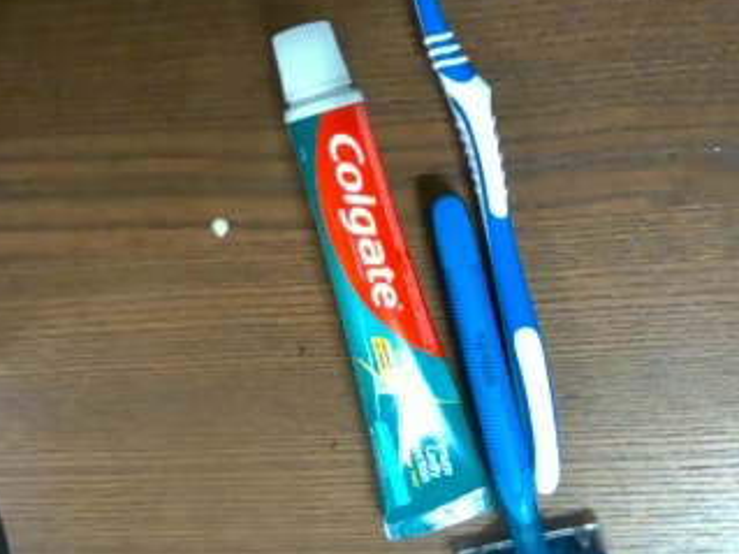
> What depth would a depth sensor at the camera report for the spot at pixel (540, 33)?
~204 mm
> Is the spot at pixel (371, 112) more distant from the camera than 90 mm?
Yes
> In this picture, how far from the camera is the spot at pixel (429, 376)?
~208 mm
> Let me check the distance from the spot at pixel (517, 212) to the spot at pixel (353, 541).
~110 mm
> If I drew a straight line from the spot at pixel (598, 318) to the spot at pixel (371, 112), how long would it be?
~87 mm
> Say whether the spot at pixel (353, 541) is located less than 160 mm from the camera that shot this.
No
